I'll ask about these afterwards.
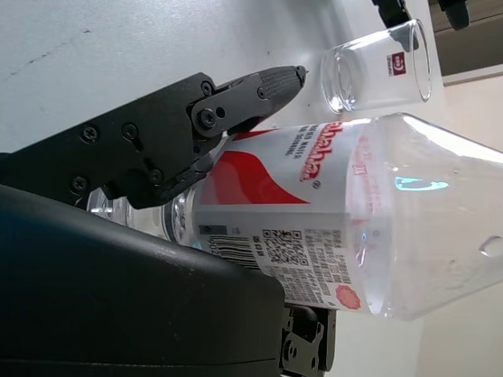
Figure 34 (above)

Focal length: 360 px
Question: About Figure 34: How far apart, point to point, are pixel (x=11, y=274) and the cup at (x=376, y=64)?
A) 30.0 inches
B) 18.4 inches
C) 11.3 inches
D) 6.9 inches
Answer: C)

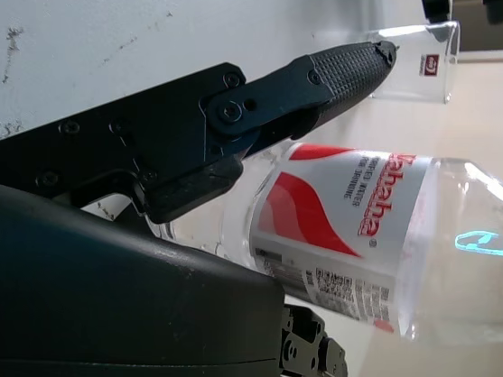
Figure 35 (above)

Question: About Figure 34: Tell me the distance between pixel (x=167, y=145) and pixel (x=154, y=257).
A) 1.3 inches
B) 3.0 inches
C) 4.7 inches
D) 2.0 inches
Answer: A)

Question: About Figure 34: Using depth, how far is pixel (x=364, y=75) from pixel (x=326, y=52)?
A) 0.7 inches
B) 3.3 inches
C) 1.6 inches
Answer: C)

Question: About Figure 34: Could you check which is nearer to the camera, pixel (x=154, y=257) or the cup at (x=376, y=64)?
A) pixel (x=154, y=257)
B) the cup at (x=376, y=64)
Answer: A)

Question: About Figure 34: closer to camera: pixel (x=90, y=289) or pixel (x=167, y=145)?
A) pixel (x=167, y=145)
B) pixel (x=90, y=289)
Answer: B)

